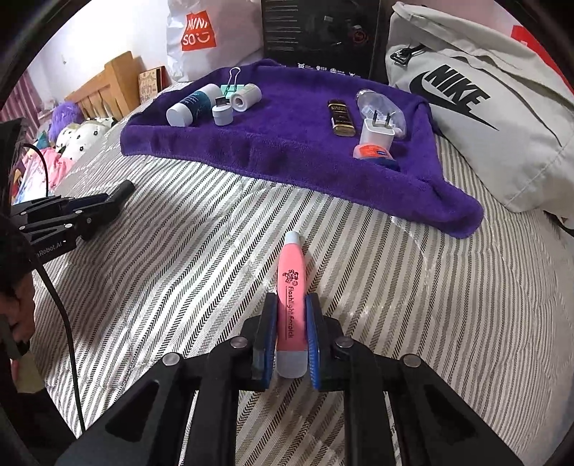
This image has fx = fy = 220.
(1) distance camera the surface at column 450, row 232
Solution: 5.6 inches.
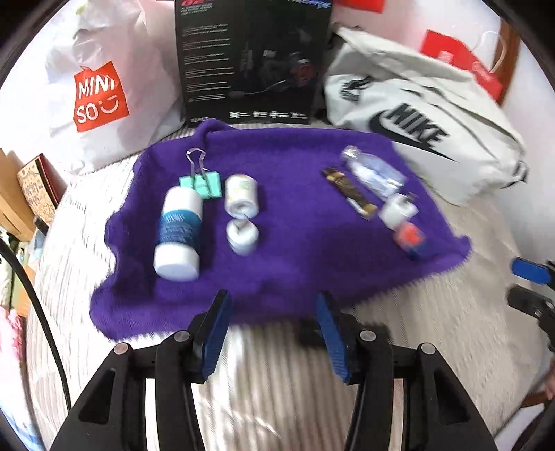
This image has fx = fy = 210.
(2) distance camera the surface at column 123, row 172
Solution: 9.5 inches.
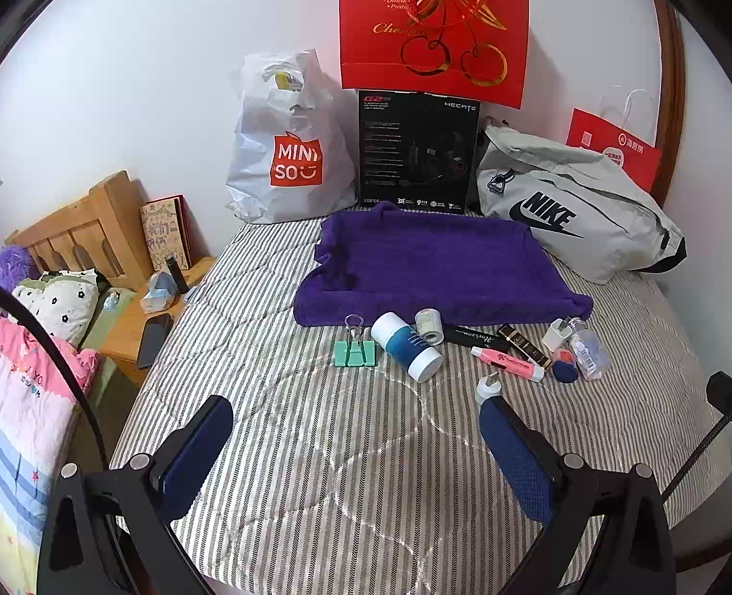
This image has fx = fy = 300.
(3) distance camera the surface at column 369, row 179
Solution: 20.6 inches.
